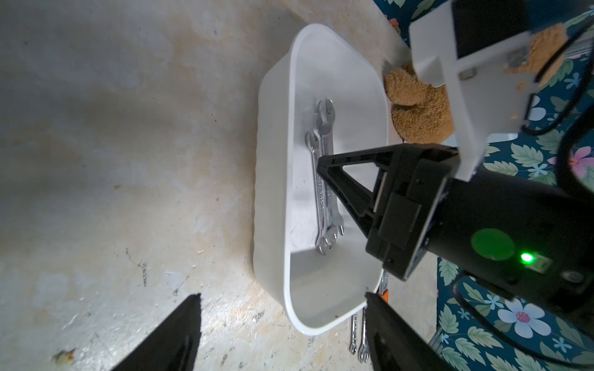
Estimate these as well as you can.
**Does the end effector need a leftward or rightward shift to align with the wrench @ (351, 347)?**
right

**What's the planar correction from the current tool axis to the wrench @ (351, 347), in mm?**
right 92 mm; down 256 mm

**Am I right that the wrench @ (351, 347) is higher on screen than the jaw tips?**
no

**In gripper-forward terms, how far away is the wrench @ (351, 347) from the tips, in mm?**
approximately 113 mm

